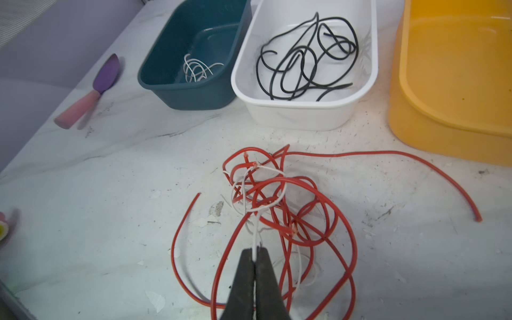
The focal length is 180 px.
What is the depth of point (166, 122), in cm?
32.0
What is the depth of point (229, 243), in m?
0.186
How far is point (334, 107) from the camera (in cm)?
17.9
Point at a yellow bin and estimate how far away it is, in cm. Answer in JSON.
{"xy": [461, 124], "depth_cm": 14.0}
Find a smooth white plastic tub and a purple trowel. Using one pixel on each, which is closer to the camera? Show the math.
Smooth white plastic tub: at (301, 114), depth ≈ 20.1 cm
Purple trowel: at (107, 75), depth ≈ 43.1 cm
Comparison: 20.1 < 43.1
Answer: smooth white plastic tub
